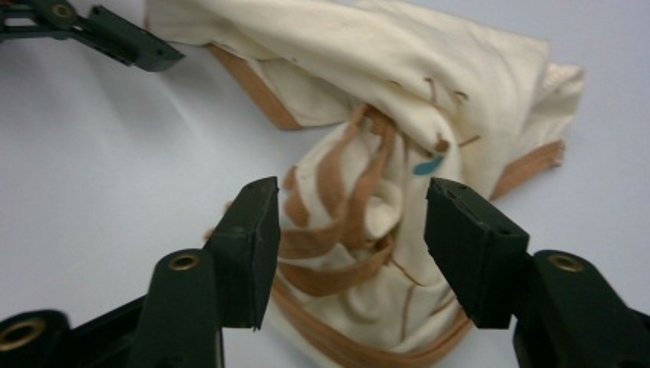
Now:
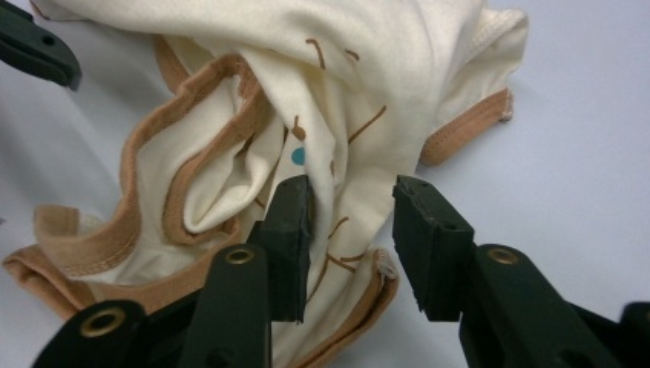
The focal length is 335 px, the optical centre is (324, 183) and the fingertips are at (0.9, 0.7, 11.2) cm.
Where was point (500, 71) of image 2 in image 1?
[556, 123]
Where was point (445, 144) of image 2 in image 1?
[502, 183]
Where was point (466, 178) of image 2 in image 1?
[517, 214]
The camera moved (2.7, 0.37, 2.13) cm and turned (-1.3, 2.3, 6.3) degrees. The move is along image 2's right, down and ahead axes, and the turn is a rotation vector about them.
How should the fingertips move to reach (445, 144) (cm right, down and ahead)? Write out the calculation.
Same point in image 1: (502, 183)
Lens distortion: small
With the camera's turn undone = (502, 183) rotated by (1.3, -2.3, -6.3) degrees = (484, 157)
Disparity in x = 484 - 445 = 39 px
Pixels from centre = 484 - 324 = 160 px
Depth = (focal length * move right - pixels from centre * move ahead) / disparity = (335 * 2.7 - 160 * 2.13) / 39 = (904.5 - 340.8) / 39 = 563.7 / 39 = 14.5 cm
Right of the camera = (x - centre x) * depth / focal length = (445 - 324) * 14.5 / 335 = 5.2 cm
Down from the camera = (y - centre y) * depth / focal length = (144 - 183) * 14.5 / 335 = -1.7 cm
From the fingertips = (right, down, depth) - fingertips = (5.2, -1.7, 14.5) - (0.9, 0.7, 11.2) = (4.3, -2.4, 3.3) cm
Between the fingers? no
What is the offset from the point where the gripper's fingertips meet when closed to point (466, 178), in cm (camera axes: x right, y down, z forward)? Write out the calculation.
Same point in image 1: (517, 214)
Lens distortion: small
With the camera's turn undone = (517, 214) rotated by (1.3, -2.3, -6.3) degrees = (501, 186)
Disparity in x = 501 - 466 = 35 px
Pixels from centre = 501 - 324 = 177 px
Depth = (focal length * move right - pixels from centre * move ahead) / disparity = (335 * 2.7 - 177 * 2.13) / 35 = (904.5 - 377.01) / 35 = 527.49 / 35 = 15.1 cm
Right of the camera = (x - centre x) * depth / focal length = (466 - 324) * 15.1 / 335 = 6.4 cm
Down from the camera = (y - centre y) * depth / focal length = (178 - 183) * 15.1 / 335 = -0.2 cm
From the fingertips = (right, down, depth) - fingertips = (6.4, -0.2, 15.1) - (0.9, 0.7, 11.2) = (5.5, -0.9, 3.9) cm
Between the fingers? no
